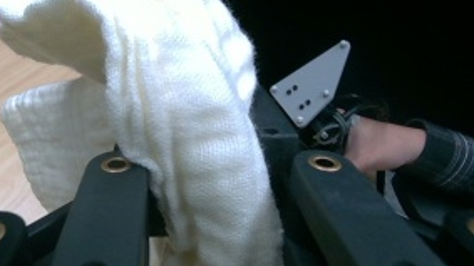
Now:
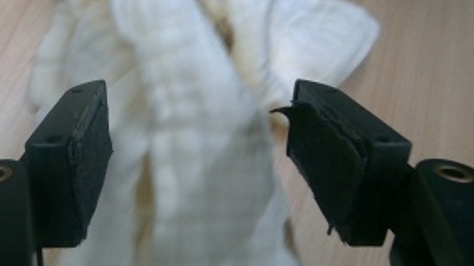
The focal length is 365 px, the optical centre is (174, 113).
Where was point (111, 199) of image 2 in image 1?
out of view
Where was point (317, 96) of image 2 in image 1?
on the gripper
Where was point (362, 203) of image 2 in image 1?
on the gripper
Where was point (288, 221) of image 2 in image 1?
out of view
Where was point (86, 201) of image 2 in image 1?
on the gripper
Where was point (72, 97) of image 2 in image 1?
on the gripper
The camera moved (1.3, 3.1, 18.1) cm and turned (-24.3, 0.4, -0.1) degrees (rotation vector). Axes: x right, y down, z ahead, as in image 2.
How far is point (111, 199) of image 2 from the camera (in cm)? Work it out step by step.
In image 1: out of view, so can't triangulate
Depth by eye ≈ 11.9 cm
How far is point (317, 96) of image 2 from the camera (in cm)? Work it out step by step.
In image 1: it moves with the camera, so can't triangulate
Depth by eye ≈ 9.2 cm
